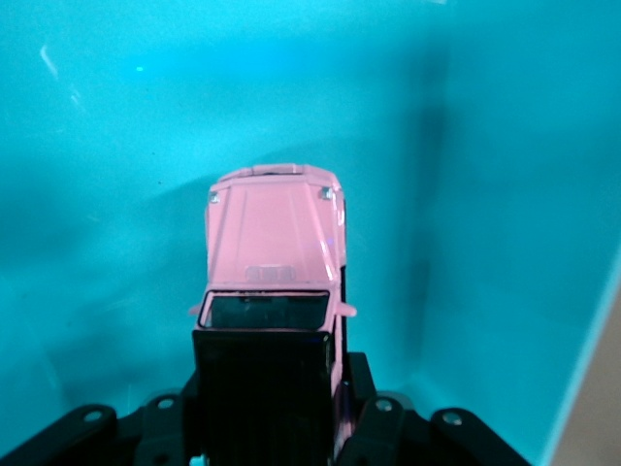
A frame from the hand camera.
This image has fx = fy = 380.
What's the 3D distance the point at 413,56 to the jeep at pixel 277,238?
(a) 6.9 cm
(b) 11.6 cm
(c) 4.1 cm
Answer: b
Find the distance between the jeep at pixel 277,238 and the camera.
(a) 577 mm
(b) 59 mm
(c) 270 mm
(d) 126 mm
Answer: d
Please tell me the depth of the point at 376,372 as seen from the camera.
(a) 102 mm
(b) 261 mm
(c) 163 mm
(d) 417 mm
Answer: b
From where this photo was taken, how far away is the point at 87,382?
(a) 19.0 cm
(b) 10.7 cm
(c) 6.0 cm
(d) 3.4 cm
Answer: a
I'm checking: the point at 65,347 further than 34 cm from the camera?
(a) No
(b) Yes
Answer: a
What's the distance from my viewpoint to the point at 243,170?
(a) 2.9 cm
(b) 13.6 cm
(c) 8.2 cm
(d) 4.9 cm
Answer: b
